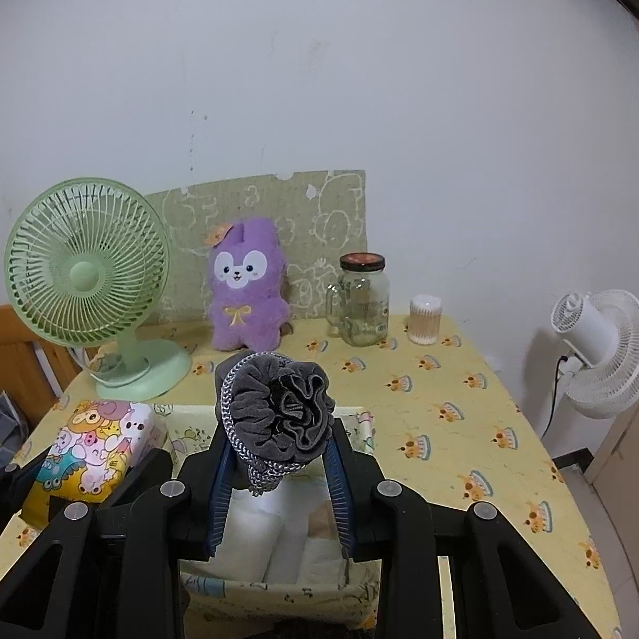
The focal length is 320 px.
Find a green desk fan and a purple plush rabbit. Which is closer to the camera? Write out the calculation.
Green desk fan: at (88, 248), depth ≈ 30.4 cm
Purple plush rabbit: at (248, 312), depth ≈ 50.4 cm
Depths: 30.4 < 50.4
Closer: green desk fan
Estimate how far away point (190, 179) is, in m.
0.506
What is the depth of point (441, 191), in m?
0.484
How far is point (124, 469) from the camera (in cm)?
11.3
